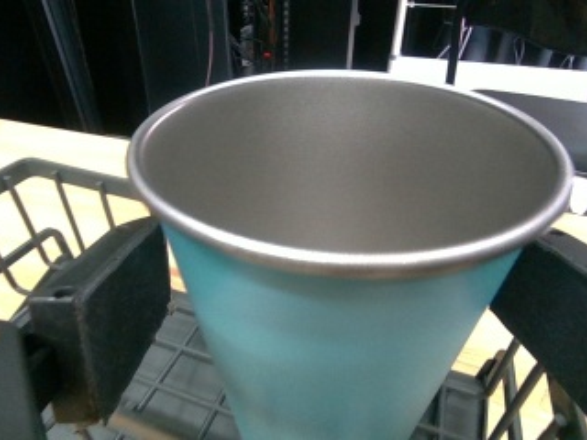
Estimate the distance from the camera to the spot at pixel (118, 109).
It's roughly 142.9 cm from the lens.
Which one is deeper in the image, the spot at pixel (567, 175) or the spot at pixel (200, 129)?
It would be the spot at pixel (200, 129).
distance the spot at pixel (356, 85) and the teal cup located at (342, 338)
It's about 8.5 cm.
